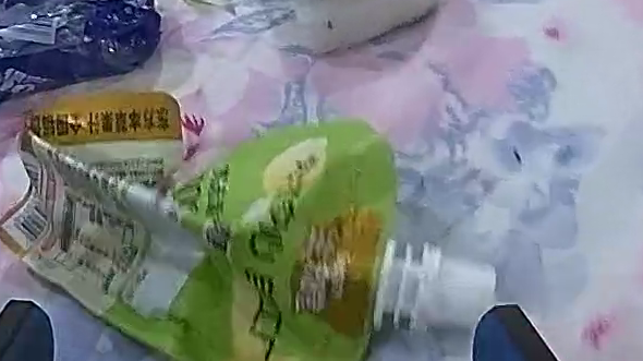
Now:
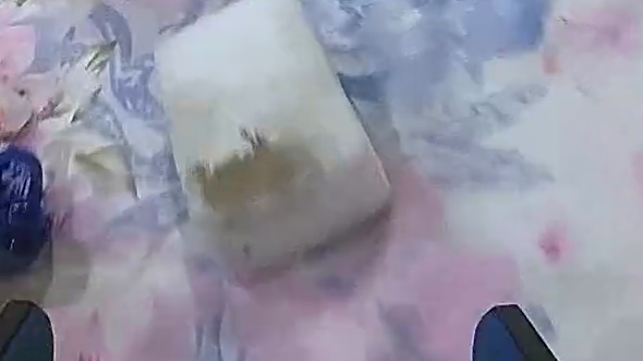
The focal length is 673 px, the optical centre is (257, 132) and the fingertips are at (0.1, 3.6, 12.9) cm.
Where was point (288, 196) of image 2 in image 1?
out of view
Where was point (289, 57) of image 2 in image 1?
out of view
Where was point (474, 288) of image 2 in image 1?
[498, 55]
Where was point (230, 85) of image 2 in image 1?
out of view
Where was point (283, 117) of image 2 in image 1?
out of view
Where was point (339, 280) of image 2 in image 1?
[396, 53]
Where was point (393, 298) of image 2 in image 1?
[438, 59]
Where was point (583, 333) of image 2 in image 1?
[578, 80]
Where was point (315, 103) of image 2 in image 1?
out of view
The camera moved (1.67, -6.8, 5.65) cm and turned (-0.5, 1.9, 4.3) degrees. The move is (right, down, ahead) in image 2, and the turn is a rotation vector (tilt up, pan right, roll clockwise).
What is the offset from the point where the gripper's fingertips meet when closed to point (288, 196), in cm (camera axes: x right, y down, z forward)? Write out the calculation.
Same point in image 1: out of view, so can't triangulate
Estimated depth ~ 15.7 cm
Right of the camera = (x - centre x) * depth / focal length = (288 - 257) * 15.7 / 673 = 0.7 cm
Down from the camera = (y - centre y) * depth / focal length = (196 - 132) * 15.7 / 673 = 1.5 cm
From the fingertips = (right, down, depth) - fingertips = (0.7, 1.5, 15.7) - (0.1, 3.6, 12.9) = (0.6, -2.1, 2.8) cm
Is that point where the fingertips would close? no
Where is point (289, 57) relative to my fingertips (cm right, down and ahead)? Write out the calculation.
Same point in image 1: out of view, so can't triangulate
Estimated depth ~ 18.0 cm
Right of the camera = (x - centre x) * depth / focal length = (289 - 257) * 18.0 / 673 = 0.9 cm
Down from the camera = (y - centre y) * depth / focal length = (57 - 132) * 18.0 / 673 = -2.0 cm
From the fingertips = (right, down, depth) - fingertips = (0.9, -2.0, 18.0) - (0.1, 3.6, 12.9) = (0.8, -5.6, 5.1) cm
Is that point where the fingertips would close? no
